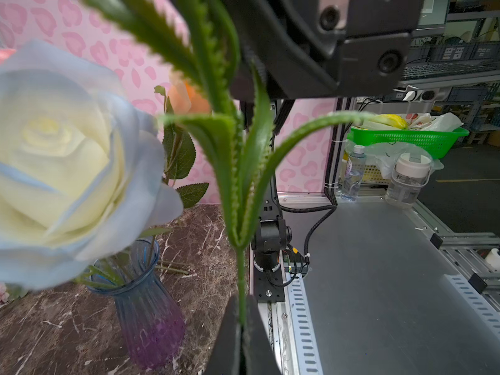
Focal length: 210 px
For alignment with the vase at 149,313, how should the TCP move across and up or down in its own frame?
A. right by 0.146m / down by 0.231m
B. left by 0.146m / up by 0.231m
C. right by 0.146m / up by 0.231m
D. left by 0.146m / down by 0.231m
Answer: D
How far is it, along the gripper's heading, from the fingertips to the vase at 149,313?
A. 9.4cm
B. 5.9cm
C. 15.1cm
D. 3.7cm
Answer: C
